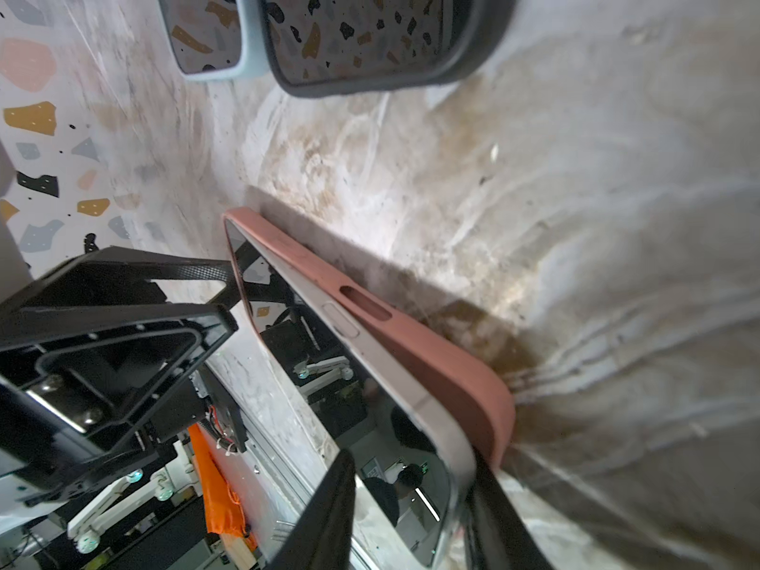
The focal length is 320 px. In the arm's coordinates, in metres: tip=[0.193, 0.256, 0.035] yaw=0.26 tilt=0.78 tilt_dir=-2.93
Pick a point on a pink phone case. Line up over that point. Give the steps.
Pink phone case: at (428, 365)
Going straight down, the gripper lands at: (405, 465)
Error right in the image ≈ 0.002 m
Error up in the image ≈ 0.032 m
Image right, in the arm's axes = (cos(yaw), sin(yaw)) = (cos(0.26), sin(0.26)) = (0.966, 0.257)
Image up, in the arm's axes = (-sin(yaw), cos(yaw)) = (-0.257, 0.966)
Move = error right × image right + error up × image up = 0.002 × (0.966, 0.257) + 0.032 × (-0.257, 0.966) = (-0.006, 0.031) m
Goal = tip + move = (0.193, 0.256) + (-0.006, 0.031) = (0.187, 0.287) m
Length of the move = √((-0.006)² + 0.031²) = 0.032 m
Lined up to begin with (within 0.02 m)? 0.032 ≥ 0.02, so no
